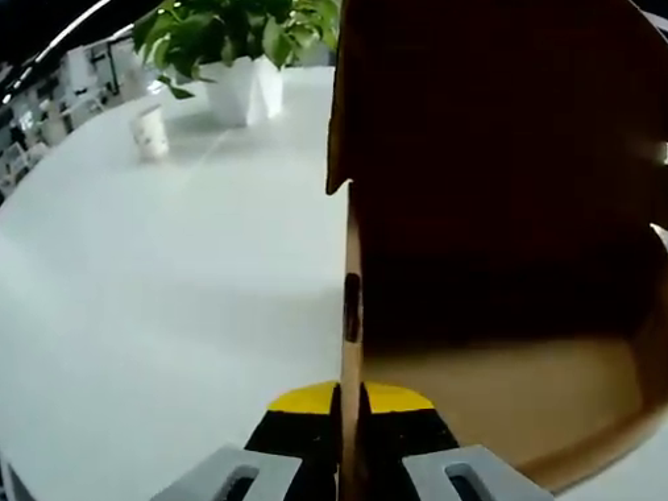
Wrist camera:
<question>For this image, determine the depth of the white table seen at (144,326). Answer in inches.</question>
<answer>7.4 inches</answer>
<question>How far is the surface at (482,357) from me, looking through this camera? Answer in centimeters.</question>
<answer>16.1 centimeters</answer>
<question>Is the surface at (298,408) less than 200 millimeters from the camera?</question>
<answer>yes</answer>
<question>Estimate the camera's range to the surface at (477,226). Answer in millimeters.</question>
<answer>163 millimeters</answer>
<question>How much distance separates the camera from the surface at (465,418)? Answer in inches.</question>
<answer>5.3 inches</answer>
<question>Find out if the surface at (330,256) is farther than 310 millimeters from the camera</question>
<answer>no</answer>
